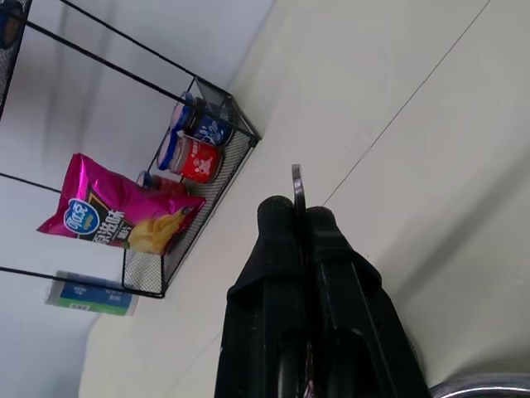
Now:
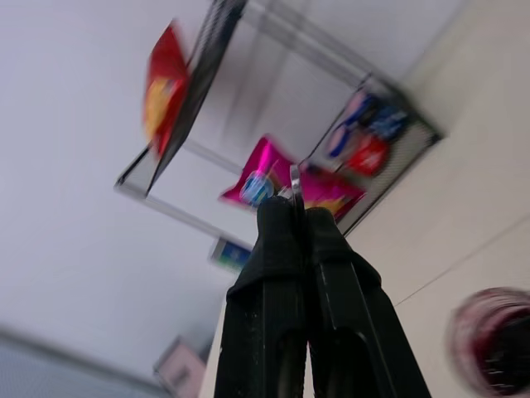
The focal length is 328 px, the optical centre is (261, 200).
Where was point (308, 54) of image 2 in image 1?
[126, 61]
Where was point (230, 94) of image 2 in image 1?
[41, 108]
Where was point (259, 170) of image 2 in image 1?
[80, 192]
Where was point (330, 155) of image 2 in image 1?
[160, 168]
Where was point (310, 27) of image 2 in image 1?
[122, 32]
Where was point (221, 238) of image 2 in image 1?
[57, 276]
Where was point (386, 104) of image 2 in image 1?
[206, 111]
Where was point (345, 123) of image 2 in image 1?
[171, 133]
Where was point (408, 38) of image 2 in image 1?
[226, 44]
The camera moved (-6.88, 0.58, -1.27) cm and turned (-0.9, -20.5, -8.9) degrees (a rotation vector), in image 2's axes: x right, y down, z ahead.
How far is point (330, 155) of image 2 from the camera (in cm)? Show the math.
Same point in image 1: (160, 168)
Lens distortion: small
Without the rotation = (160, 168) rotated by (0.9, 20.5, 8.9) degrees = (286, 158)
Shift in x = 286 - 330 = -44 px
Pixels from centre = 286 - 261 = 25 px
Depth = (focal length × move right - pixels from centre × move ahead) / shift = (328 × (-6.88) - 25 × (-1.27)) / (-44) = (-2256.64 - (-31.75)) / (-44) = -2224.89 / (-44) = 50.6 cm
